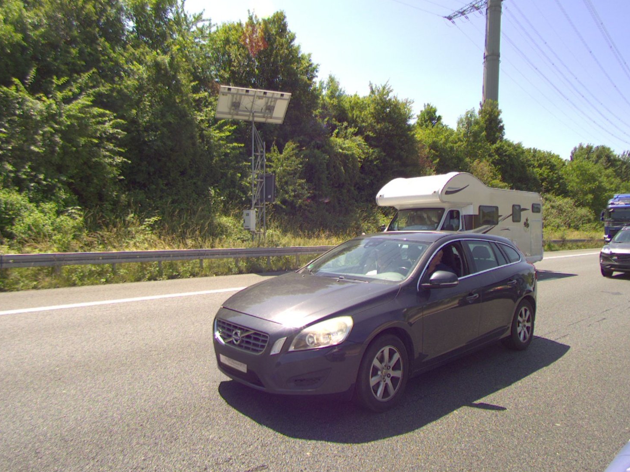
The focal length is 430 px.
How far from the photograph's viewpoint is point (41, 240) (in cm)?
1168

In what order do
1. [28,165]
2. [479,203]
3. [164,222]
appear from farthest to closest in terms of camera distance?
1. [164,222]
2. [28,165]
3. [479,203]

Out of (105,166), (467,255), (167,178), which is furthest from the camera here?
(167,178)

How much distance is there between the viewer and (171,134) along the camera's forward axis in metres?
18.6

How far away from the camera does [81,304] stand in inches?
308

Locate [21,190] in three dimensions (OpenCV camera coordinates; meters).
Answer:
(-9.39, -1.41, 13.33)

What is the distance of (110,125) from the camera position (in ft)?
53.7

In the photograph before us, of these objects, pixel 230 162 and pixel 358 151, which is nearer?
pixel 230 162

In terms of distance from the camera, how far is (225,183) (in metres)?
20.0

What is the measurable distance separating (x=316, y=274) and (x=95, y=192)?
44.9 ft

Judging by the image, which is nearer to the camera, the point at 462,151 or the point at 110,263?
the point at 110,263

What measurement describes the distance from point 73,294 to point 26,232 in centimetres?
378

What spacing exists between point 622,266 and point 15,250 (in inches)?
694

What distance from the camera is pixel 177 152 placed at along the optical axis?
18762 mm

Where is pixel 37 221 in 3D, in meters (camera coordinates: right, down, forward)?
(-7.75, -0.38, 11.68)

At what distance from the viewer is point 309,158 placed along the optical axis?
2287 cm

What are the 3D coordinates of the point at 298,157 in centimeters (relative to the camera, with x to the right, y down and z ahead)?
(-81, -366, 2060)

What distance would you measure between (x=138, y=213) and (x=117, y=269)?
5131mm

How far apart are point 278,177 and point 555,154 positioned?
50383 mm

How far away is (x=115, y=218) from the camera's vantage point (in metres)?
15.2

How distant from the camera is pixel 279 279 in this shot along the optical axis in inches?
171

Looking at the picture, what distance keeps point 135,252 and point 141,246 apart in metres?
2.50
